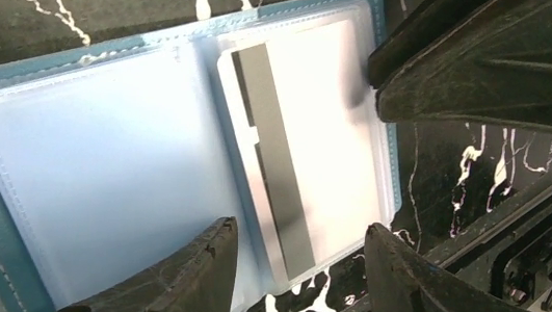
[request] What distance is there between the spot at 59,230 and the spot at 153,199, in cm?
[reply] 2.7 cm
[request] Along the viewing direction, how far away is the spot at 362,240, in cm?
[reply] 19.0 cm
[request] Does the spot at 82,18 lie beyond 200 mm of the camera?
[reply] No
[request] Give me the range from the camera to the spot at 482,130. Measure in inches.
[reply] 10.1 in
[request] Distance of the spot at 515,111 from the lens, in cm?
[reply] 14.7 cm
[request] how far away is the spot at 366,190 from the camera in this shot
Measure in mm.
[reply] 184 mm
